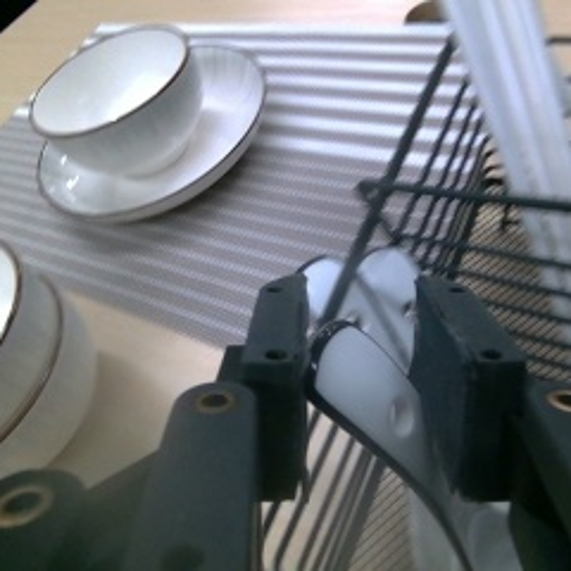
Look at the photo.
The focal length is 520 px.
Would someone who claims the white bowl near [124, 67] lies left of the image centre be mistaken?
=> No
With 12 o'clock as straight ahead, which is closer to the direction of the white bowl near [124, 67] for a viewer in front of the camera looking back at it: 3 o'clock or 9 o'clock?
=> 3 o'clock
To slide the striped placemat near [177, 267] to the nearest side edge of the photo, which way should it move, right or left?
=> Left
